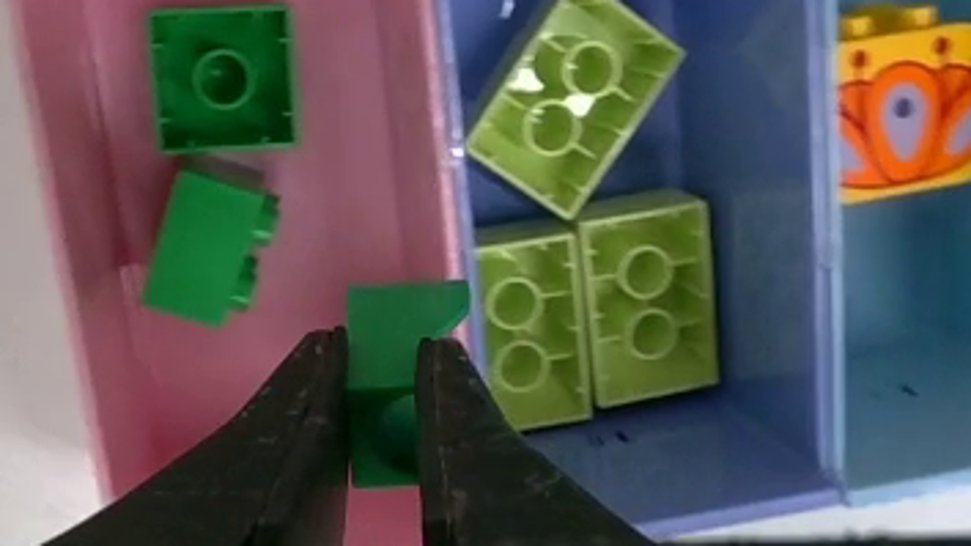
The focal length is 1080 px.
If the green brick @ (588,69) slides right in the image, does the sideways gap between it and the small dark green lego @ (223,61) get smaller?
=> no
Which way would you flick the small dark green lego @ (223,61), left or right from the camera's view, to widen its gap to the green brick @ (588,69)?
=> left
